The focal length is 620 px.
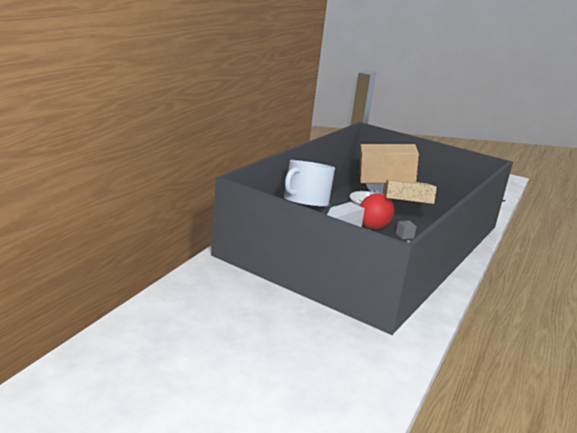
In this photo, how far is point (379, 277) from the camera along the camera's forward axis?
1044mm

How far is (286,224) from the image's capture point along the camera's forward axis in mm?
1118

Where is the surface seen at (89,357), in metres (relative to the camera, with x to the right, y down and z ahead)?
(-0.299, 0.212, 0.918)

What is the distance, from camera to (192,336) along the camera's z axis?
997 mm

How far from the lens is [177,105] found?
141.7 centimetres

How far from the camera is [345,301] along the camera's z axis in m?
1.096

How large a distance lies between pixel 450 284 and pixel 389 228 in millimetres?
251

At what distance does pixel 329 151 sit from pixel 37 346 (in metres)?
0.800

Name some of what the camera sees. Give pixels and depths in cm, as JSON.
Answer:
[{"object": "box", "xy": [388, 162], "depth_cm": 141.7}, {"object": "mug", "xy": [308, 183], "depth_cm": 121.8}, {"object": "block", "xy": [405, 229], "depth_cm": 140.4}]

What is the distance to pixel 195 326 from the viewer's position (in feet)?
3.358

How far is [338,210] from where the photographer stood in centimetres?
135.9

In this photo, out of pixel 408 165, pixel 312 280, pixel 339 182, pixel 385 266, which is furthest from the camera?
pixel 339 182

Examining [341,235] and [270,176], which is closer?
[341,235]

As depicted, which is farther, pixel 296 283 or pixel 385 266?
pixel 296 283

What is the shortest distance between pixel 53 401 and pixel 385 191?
2.844 ft

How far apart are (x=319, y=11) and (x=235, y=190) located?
103.4cm

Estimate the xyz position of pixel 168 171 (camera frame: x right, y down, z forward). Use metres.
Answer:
(-0.284, -0.107, 1.459)

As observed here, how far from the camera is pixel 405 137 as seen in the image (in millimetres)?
1584
